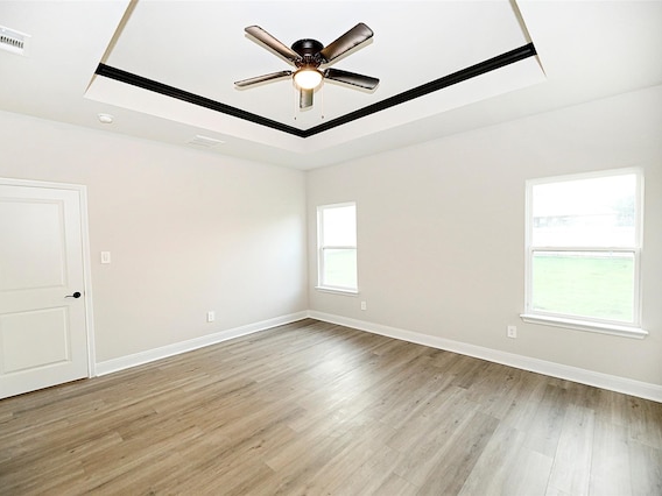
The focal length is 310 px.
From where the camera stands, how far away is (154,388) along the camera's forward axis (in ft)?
9.92

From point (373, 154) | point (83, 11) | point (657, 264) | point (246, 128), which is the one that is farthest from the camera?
point (373, 154)

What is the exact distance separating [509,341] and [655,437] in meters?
1.31

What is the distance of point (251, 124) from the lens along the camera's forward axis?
3.80 metres

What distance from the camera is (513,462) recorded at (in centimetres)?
208

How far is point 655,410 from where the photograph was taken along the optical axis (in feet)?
8.81

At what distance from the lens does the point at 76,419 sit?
2467 mm

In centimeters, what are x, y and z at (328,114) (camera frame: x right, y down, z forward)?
(-5, -166, 382)

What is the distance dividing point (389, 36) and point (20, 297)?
411 centimetres

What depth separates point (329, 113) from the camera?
3.79m

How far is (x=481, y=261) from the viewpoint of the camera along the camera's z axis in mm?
3768

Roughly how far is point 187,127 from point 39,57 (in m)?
1.38

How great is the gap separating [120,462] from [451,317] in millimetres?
3623

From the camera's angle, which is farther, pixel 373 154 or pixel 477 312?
pixel 373 154

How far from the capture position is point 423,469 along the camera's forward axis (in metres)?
2.01

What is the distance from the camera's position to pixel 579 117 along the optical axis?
3.12 meters

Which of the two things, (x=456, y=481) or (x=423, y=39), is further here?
(x=423, y=39)

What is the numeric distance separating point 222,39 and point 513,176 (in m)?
3.18

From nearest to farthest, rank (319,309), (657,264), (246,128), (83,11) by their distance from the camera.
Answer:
(83,11)
(657,264)
(246,128)
(319,309)

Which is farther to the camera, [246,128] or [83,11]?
[246,128]

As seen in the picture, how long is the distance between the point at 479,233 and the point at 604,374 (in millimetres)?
1746

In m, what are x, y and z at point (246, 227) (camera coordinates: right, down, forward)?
(-1.33, -0.32, 4.74)

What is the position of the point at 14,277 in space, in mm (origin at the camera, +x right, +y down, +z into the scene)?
(-3074, 287, 2818)
